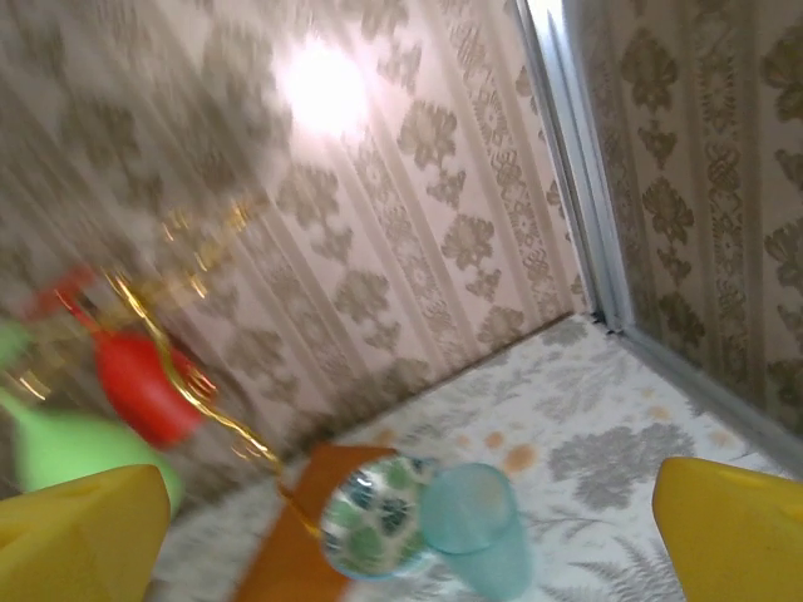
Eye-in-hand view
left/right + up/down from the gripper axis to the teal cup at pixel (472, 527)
You'd move 5.0 centimetres to the right and 23.1 centimetres down.
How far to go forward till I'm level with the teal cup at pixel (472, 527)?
About 18.4 centimetres.
